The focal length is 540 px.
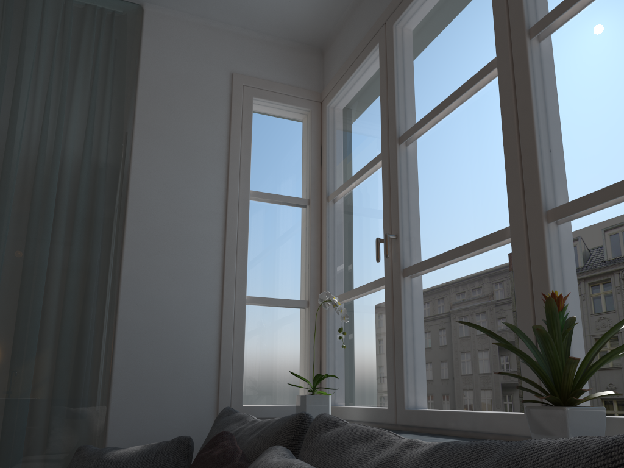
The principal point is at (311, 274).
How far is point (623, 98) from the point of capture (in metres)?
22.5

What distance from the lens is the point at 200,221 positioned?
99.4 inches

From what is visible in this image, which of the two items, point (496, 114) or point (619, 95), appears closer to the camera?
point (619, 95)

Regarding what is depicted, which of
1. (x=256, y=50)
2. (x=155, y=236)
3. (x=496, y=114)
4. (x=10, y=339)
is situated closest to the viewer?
(x=10, y=339)

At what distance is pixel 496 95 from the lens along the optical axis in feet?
81.5

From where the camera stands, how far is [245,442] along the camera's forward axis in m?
1.45

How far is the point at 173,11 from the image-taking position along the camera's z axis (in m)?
2.68

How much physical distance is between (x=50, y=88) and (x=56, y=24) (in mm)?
324

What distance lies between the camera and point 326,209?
107 inches

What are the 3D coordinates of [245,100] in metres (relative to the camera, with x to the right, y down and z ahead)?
(-0.34, -0.89, 2.74)

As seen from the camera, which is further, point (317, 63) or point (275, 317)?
point (275, 317)

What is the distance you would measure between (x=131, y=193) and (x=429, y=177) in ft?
84.2

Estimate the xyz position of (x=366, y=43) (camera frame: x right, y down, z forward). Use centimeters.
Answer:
(25, -104, 243)

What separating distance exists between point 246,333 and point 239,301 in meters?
27.6

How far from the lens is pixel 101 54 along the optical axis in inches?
98.8

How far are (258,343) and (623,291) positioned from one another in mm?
43807

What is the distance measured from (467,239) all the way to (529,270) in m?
26.2

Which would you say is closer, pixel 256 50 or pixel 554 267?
pixel 256 50

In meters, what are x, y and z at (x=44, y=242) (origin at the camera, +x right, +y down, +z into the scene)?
(-1.12, -0.13, 2.25)

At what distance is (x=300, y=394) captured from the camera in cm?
3913

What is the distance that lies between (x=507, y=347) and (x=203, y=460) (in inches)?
32.0

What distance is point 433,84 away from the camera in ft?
84.0

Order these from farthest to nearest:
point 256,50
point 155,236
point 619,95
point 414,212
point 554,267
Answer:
point 414,212, point 619,95, point 554,267, point 256,50, point 155,236
